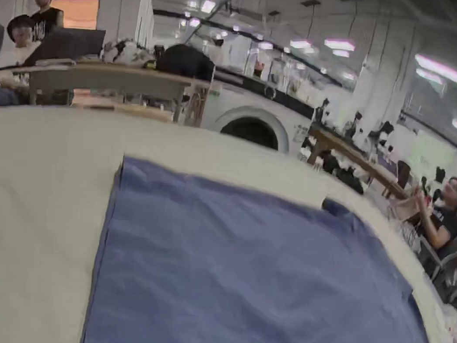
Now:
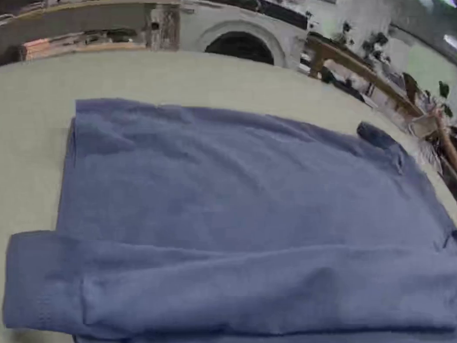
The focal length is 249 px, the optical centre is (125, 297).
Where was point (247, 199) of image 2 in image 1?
[218, 234]
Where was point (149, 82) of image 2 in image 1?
[171, 153]
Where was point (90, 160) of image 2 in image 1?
[129, 196]
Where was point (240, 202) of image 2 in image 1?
[213, 235]
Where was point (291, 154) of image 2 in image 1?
[255, 214]
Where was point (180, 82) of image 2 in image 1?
[193, 157]
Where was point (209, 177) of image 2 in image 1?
[198, 219]
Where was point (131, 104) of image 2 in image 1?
[158, 168]
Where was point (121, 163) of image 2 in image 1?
[147, 202]
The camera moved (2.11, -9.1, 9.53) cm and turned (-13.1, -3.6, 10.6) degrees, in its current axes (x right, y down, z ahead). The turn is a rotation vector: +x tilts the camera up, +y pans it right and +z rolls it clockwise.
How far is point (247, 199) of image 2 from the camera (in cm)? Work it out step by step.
In image 1: (218, 234)
Lens distortion: too large to triangulate
Depth ≈ 16.3 cm
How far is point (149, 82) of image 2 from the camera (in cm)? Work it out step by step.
In image 1: (171, 153)
Lens distortion: too large to triangulate
Depth ≈ 28.9 cm
